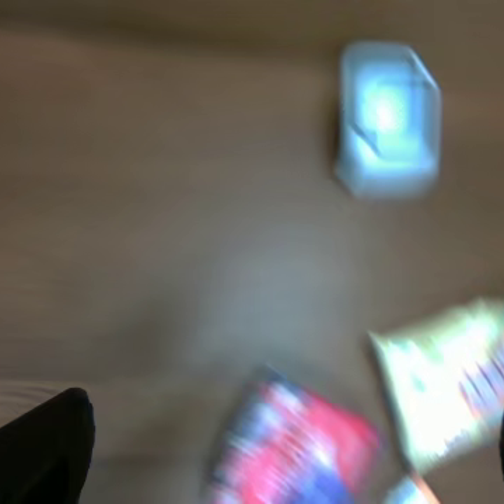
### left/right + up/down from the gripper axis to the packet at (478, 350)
7.7in to the right, 8.9in down

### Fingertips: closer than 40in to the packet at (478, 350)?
yep

